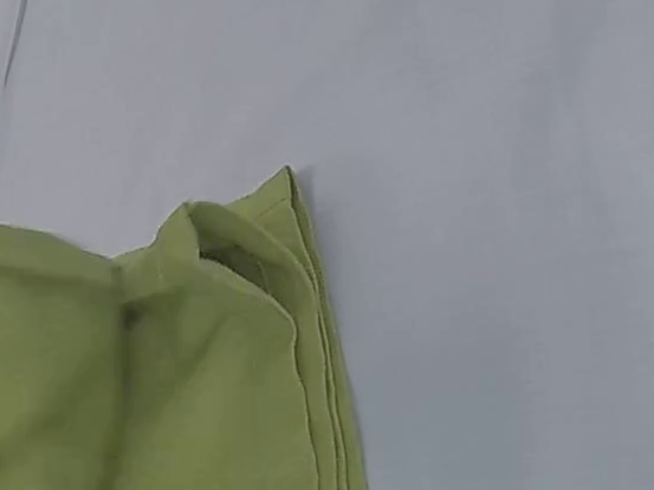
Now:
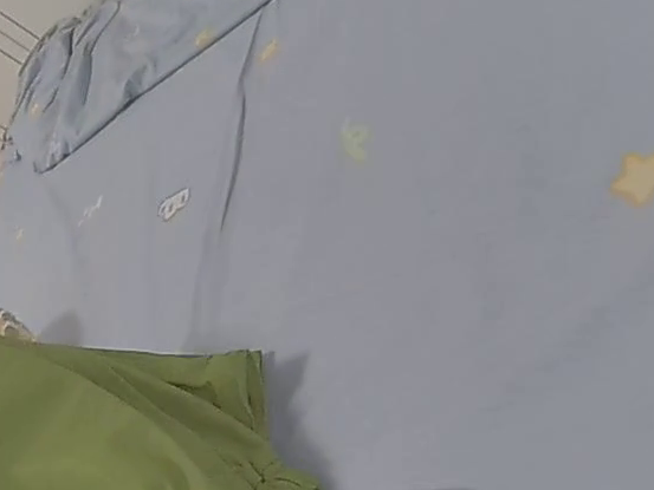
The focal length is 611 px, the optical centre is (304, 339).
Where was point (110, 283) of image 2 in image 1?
out of view
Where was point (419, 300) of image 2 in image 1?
[156, 107]
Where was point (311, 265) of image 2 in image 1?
[72, 98]
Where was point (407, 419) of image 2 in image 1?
[141, 235]
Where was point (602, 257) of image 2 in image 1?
[324, 17]
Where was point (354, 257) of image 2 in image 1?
[106, 80]
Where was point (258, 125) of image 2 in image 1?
out of view
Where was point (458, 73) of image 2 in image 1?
out of view
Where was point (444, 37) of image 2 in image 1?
out of view
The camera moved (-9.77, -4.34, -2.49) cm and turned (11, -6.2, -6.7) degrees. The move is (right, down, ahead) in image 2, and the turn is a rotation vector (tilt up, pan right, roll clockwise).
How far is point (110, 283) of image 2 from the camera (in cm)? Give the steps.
In image 1: out of view, so can't triangulate
Depth by eye ≈ 63.7 cm
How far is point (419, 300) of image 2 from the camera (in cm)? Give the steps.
In image 1: (156, 107)
Lens distortion: too large to triangulate
Depth by eye ≈ 34.8 cm
